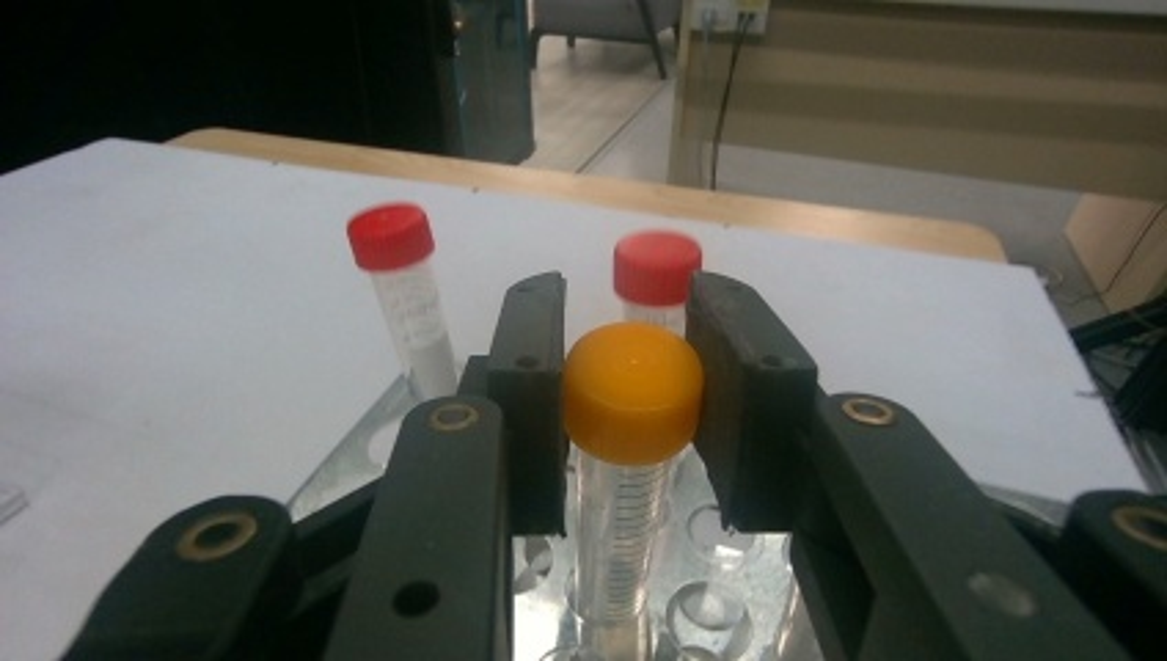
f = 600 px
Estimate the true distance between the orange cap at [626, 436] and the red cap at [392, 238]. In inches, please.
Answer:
3.7 in
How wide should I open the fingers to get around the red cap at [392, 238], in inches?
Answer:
0.8 in
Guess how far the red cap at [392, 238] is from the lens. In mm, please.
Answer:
151 mm
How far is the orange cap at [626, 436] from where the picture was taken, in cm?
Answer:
8.5 cm
